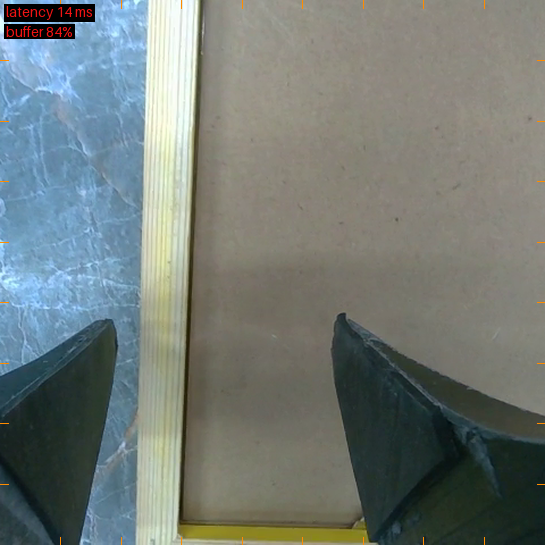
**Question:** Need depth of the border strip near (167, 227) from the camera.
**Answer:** 157 mm

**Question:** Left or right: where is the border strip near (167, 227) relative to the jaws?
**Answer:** left

